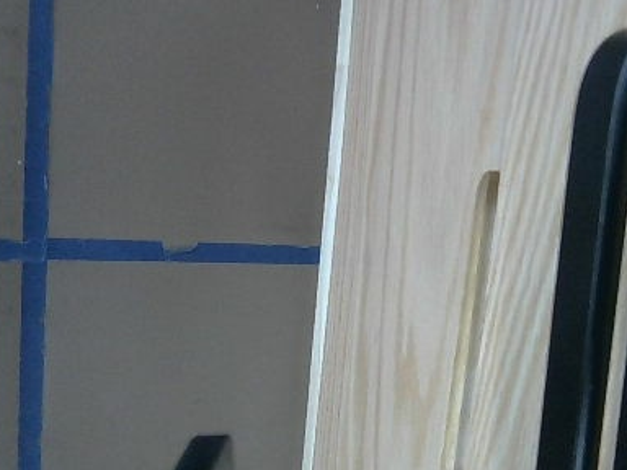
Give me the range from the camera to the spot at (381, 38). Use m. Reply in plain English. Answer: About 0.332m.
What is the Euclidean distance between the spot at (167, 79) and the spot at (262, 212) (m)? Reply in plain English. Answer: roughly 0.075m
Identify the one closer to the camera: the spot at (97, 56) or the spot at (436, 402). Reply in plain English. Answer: The spot at (436, 402).
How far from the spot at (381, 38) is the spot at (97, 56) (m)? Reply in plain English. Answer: Approximately 0.122m.
